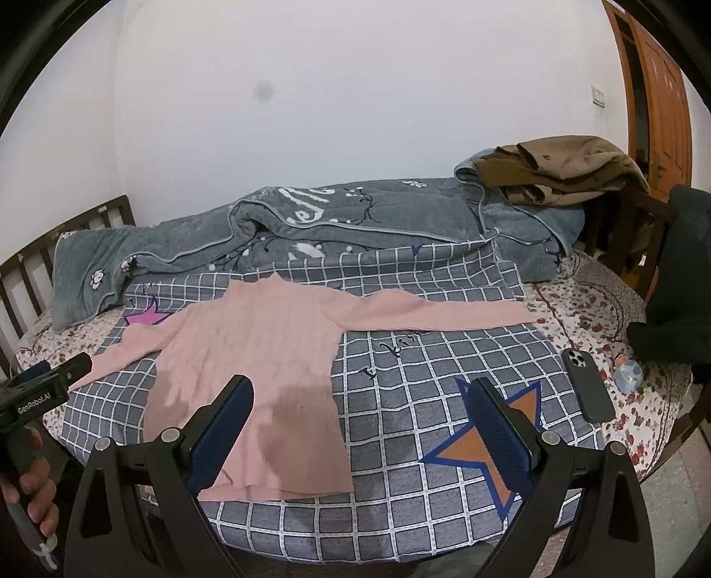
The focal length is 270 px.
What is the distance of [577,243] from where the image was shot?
65.7 cm

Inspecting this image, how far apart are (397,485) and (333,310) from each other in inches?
14.02

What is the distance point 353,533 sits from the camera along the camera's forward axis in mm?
211

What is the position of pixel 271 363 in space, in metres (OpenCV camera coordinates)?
(-0.142, 0.096, 0.412)

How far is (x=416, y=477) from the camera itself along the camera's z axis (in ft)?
0.83

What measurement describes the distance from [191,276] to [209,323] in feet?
0.66

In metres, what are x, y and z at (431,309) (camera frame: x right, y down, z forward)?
(0.132, 0.011, 0.508)

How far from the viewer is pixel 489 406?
88mm

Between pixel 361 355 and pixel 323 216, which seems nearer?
pixel 361 355

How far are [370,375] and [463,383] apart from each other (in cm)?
13.1

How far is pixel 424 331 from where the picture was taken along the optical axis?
0.47m

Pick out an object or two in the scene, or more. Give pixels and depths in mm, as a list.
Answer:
- grey cloth (400, 445): 286 mm
- bedsheet (591, 307): 475 mm

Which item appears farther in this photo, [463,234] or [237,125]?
[237,125]

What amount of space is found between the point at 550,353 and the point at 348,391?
1.091 ft

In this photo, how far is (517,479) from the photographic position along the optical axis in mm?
60

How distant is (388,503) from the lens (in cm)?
23.4

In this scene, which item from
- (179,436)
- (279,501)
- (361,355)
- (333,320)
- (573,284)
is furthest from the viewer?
(573,284)

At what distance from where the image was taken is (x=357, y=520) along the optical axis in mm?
223
